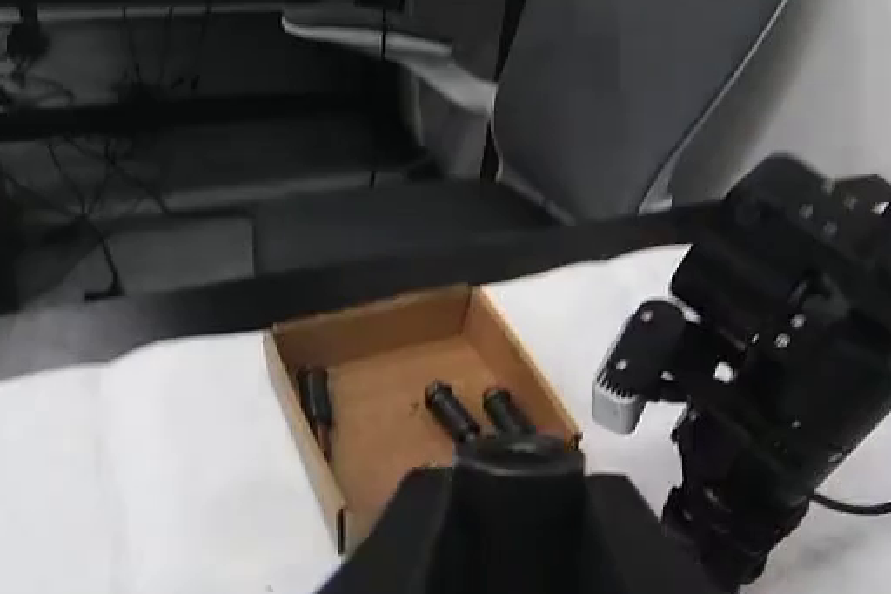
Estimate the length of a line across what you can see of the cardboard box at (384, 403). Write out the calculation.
Actual span ≈ 16.1 cm
Edge pixels: (298, 444), (518, 341)
Apparent span = √((518 − 298)² + (444 − 341)²) = 243 px
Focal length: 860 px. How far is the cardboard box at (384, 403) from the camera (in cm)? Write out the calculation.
Distance from the camera = focal length × actual span / apparent span = 860 × 16.1 / 243 = 57.0 cm
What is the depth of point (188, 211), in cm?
191.7
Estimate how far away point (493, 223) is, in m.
1.314
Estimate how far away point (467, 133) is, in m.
1.808
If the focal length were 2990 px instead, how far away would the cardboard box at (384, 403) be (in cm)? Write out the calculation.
Distance from the camera = focal length × actual span / apparent span = 2990 × 16.1 / 243 = 198.1 cm
